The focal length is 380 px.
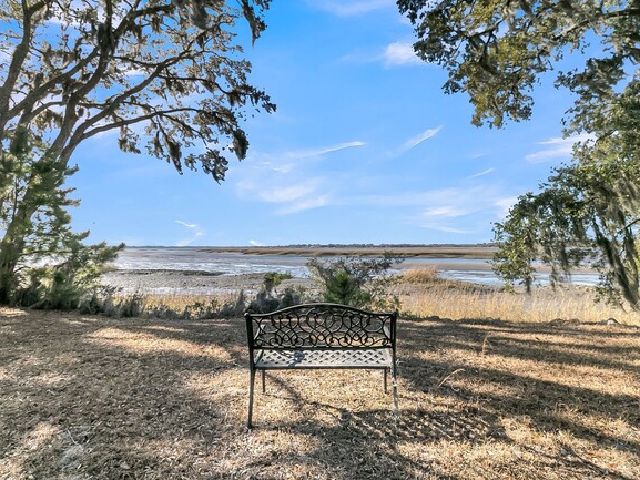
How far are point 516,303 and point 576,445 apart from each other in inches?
331

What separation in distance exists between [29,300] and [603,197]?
11901 millimetres

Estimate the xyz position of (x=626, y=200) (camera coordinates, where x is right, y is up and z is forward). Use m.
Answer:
(6.30, 0.82, 8.02)

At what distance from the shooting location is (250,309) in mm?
6946

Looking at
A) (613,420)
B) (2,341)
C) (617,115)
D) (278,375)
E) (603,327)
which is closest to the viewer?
(613,420)

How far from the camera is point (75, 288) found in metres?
7.05

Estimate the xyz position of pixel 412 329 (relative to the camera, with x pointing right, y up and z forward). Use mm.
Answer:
(1372, -1346, 5740)

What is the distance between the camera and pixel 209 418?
8.49 ft

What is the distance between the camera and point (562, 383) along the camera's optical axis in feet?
11.3

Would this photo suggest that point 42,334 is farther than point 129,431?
Yes

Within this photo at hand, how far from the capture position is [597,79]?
775 cm

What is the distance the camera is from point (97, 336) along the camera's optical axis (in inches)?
189

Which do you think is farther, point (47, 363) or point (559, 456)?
point (47, 363)

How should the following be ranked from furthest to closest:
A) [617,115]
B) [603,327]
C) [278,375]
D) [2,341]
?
[617,115] → [603,327] → [2,341] → [278,375]

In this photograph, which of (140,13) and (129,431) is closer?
(129,431)

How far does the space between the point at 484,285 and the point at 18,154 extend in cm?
1804

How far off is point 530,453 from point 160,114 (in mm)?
12128

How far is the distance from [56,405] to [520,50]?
8.98 meters

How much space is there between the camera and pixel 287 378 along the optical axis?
347 cm

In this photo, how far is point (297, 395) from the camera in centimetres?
306

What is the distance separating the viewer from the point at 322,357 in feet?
9.53

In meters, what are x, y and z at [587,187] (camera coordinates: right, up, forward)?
(6.07, 1.18, 8.83)

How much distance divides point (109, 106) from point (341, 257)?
780 cm
